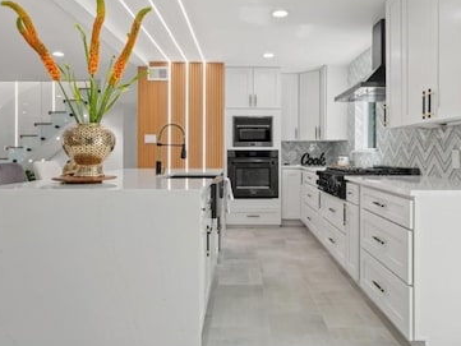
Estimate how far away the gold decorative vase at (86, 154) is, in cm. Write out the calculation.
Edges: (89, 122), (89, 178)
Physical size ≈ 28.0 cm
Size in pixels = 178 − 122 = 56 px
Focal length ≈ 400 px
Distance = focal length × physical size / size in pixels = 400 × 28.0 / 56 = 200.0 cm
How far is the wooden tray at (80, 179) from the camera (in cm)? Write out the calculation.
Edges: (52, 179), (115, 179)
Physical size ≈ 32.4 cm
Size in pixels = 115 − 52 = 63 px
Distance = focal length × physical size / size in pixels = 400 × 32.4 / 63 = 205.7 cm
